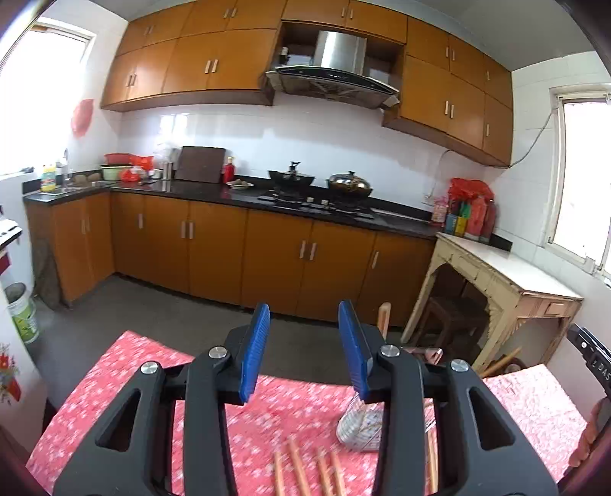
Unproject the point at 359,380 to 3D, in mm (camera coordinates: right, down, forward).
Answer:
(19, 46, 71)

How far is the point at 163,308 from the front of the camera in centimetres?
127.3

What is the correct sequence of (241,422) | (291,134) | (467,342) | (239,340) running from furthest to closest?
(291,134)
(467,342)
(241,422)
(239,340)

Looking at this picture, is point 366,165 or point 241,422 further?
point 366,165

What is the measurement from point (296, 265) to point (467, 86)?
5.814 feet

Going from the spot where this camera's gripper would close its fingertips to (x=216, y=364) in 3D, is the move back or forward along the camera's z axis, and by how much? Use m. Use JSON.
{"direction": "back", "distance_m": 0.060}

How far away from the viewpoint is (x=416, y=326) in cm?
134.7

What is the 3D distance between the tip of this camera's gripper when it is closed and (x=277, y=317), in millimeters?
1426

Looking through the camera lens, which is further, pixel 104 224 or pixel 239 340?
pixel 104 224

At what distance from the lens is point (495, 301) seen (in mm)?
655

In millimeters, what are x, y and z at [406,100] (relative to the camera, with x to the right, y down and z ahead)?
(632, -924, 1165)

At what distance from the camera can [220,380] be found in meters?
0.067

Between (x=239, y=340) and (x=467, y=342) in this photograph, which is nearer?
(x=239, y=340)

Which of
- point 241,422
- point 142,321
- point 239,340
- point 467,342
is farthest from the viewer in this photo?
point 467,342

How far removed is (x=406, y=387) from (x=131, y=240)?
5.735 ft

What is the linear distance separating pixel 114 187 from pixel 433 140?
92.28 inches

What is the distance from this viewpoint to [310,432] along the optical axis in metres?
0.267

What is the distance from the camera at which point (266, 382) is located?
1.148 feet

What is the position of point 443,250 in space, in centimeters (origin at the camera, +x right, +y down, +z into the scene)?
(75.2, 1.3, 112.4)

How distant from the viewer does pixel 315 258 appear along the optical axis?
4.295ft

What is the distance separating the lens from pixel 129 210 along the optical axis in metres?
1.233

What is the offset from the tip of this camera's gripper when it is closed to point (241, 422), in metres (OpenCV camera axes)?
(-0.092, 0.217, 0.133)

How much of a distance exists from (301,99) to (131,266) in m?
1.752

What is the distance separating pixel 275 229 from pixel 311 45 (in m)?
1.500

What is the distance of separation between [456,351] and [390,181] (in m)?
1.313

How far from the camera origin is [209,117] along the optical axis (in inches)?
60.89

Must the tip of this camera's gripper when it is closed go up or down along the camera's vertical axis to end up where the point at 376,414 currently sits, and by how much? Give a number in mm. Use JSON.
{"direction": "down", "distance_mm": 171}
